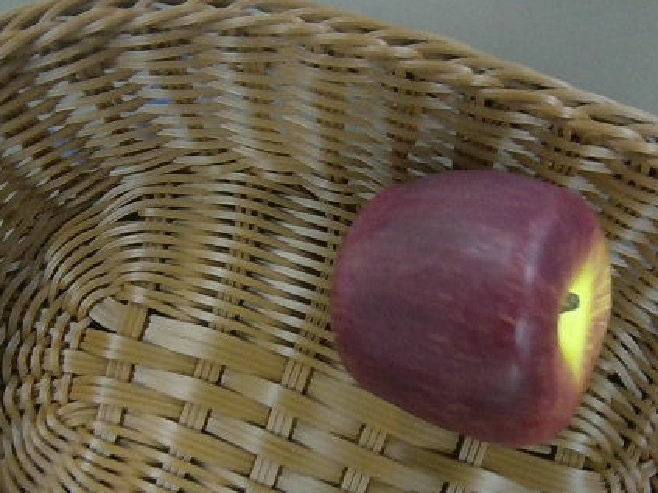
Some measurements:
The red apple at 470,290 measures 78 mm across.
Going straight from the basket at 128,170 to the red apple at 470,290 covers 143 mm.
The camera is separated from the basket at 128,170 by 261 mm.
